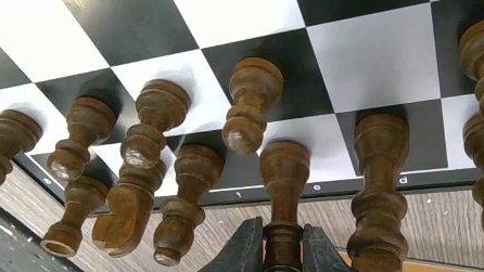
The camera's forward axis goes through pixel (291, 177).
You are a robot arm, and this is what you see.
(1) With axes x forward, y left, z up, give the vector in mm that goes from the camera to the dark pawn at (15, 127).
Solution: 165, 98, 18
